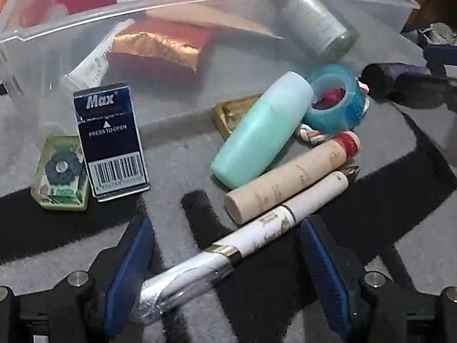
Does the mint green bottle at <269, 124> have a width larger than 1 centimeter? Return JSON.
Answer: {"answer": true}
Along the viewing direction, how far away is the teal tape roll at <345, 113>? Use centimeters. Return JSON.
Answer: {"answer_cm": 15.1}
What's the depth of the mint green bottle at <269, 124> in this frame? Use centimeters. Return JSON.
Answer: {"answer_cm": 14.2}
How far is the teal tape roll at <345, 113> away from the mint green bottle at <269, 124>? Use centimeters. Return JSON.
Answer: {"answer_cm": 4.6}
